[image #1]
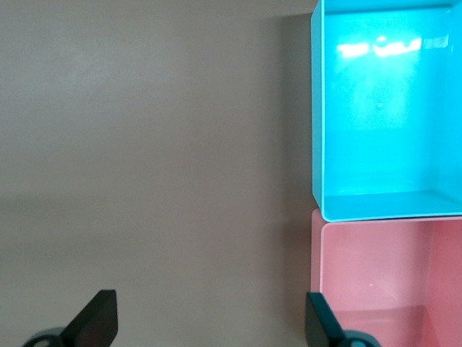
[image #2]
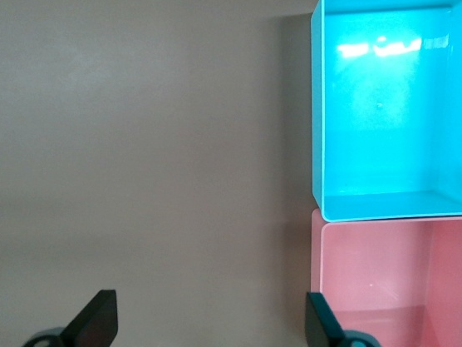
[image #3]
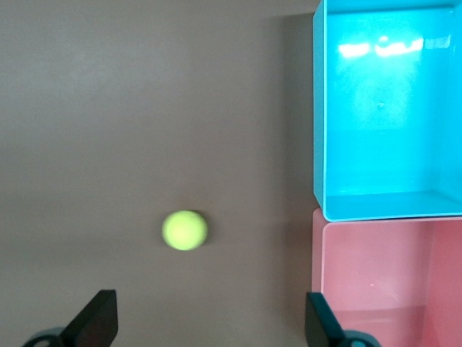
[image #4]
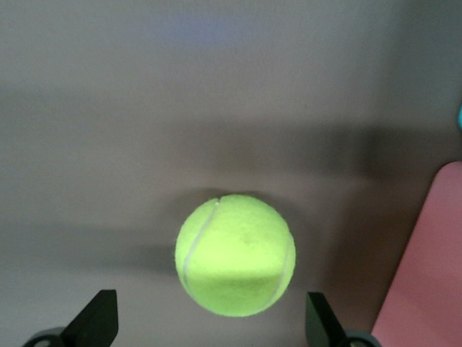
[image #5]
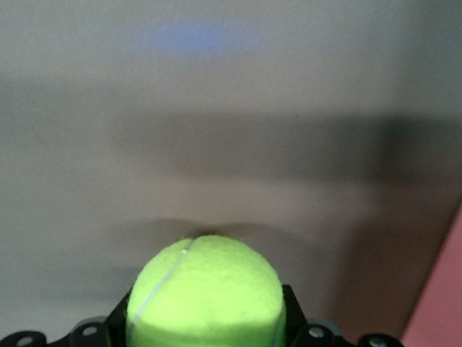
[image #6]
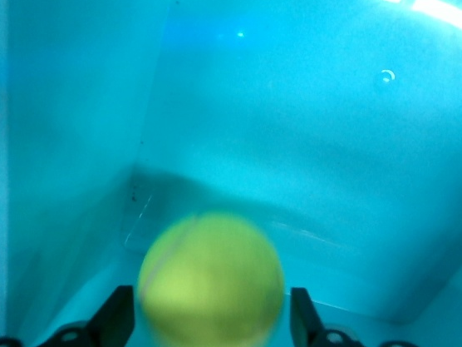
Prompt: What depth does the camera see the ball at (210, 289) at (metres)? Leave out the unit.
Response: 0.129

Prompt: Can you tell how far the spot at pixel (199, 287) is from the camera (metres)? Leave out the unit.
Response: 0.130

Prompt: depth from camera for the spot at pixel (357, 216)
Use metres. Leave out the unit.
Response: 0.195

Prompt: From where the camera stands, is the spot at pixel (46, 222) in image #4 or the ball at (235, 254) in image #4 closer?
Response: ball at (235, 254) in image #4

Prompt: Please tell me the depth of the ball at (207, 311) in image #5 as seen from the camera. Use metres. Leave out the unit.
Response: 0.107

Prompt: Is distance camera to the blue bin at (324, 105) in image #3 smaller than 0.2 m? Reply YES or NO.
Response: NO

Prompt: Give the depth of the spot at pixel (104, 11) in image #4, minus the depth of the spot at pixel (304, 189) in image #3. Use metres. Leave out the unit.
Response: -0.399

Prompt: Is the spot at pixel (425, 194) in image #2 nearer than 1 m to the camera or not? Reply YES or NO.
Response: YES

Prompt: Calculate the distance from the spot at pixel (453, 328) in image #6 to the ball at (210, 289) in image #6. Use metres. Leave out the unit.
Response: 0.172

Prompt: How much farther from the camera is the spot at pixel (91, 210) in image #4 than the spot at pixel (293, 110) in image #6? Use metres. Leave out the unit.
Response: 0.030

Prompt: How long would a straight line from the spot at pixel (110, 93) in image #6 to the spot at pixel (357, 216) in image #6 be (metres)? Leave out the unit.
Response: 0.154

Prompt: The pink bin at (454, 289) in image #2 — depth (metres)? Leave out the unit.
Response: 0.523

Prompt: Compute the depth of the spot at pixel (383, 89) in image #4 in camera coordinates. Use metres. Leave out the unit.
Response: 0.180

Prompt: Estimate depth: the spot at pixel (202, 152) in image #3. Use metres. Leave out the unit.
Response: 0.549

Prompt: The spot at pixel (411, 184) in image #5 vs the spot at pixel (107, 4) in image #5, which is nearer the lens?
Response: spot at pixel (107, 4) in image #5

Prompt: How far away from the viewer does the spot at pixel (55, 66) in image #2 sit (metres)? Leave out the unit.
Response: 0.525

